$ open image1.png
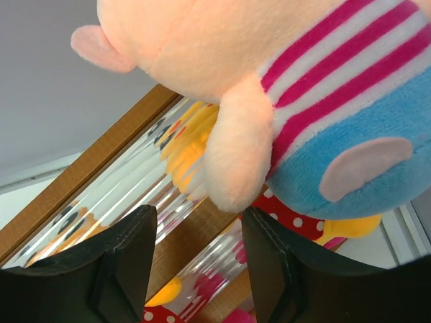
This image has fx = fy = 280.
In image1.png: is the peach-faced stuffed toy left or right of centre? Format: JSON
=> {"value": "right"}
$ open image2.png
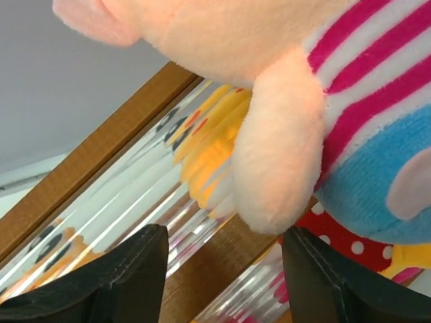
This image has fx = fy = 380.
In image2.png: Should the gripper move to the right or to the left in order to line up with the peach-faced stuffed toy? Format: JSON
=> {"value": "right"}
